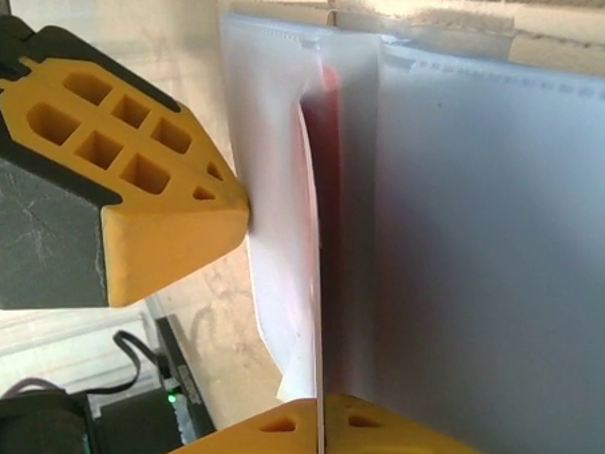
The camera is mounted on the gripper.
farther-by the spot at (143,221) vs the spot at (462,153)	4 cm.
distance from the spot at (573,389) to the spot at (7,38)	14 cm.
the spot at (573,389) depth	7 cm.
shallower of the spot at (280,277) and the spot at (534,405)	The spot at (534,405).
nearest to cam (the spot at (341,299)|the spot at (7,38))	The spot at (341,299).
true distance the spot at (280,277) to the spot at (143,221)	4 cm.
